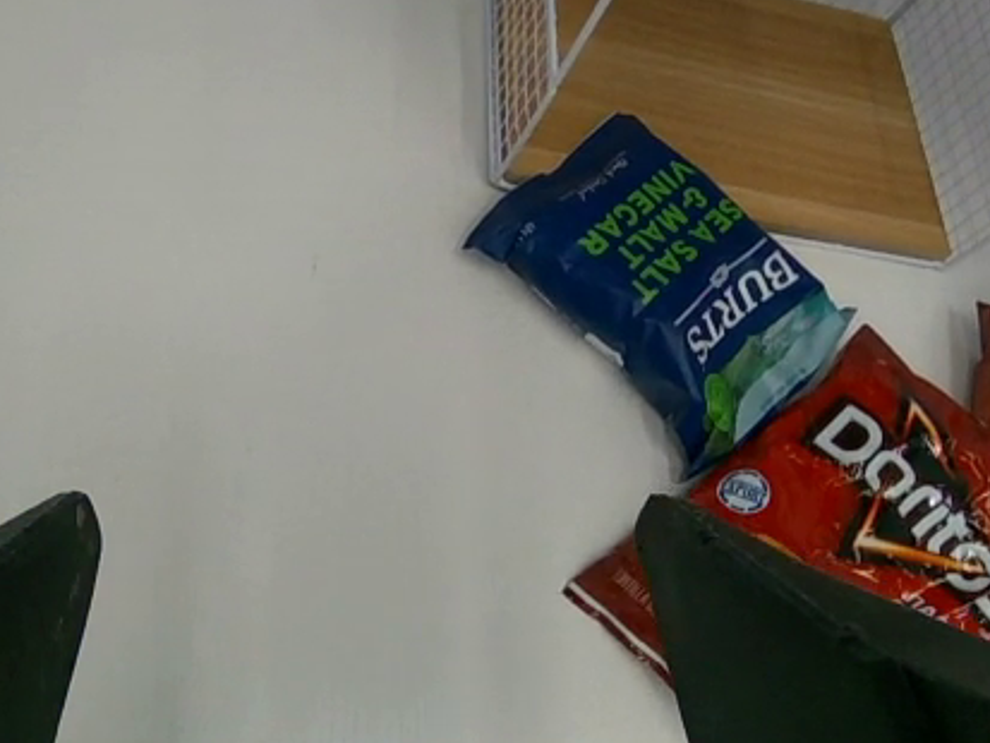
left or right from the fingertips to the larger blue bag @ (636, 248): right
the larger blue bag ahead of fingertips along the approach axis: 10.8 in
